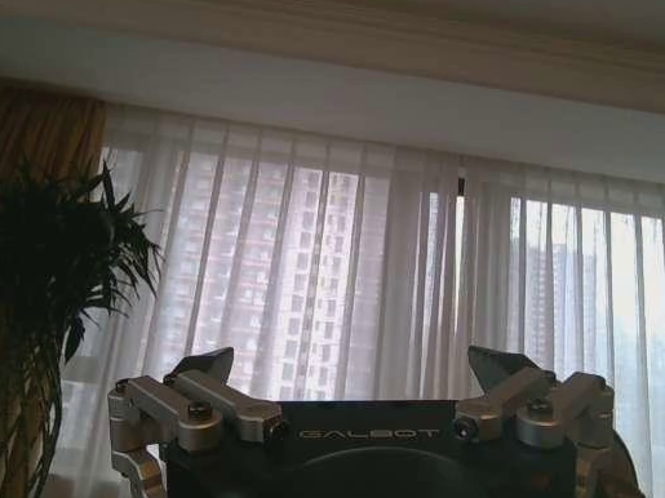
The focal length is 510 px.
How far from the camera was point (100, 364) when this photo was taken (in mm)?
2494

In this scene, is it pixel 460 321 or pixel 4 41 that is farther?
pixel 460 321

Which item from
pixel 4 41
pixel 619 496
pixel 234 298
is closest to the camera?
pixel 619 496

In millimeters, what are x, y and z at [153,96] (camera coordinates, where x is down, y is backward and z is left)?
(-752, -2473, 880)

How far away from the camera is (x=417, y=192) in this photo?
2.843 metres

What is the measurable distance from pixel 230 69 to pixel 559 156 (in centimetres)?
170.2

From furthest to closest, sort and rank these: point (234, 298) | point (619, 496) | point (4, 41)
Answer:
point (234, 298) → point (4, 41) → point (619, 496)

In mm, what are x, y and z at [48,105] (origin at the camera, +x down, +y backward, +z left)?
(-741, -2573, 1459)

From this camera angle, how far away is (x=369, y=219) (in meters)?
2.772

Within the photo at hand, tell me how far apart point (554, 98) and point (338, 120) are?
985 mm

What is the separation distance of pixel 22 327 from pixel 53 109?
1.338 metres

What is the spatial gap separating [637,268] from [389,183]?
1491 mm

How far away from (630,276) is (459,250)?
999mm

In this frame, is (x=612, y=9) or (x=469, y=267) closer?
(x=612, y=9)

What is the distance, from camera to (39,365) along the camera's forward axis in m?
1.818

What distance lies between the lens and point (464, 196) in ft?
9.513

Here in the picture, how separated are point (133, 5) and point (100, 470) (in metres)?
2.058

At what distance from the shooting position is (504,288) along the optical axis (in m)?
2.796

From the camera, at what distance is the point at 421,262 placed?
275.4 cm

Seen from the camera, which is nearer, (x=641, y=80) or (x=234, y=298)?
(x=641, y=80)

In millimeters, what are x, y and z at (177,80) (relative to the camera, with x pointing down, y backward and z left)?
(-757, -2260, 694)

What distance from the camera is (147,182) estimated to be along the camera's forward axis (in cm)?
270.7

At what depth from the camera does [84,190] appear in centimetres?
177.0
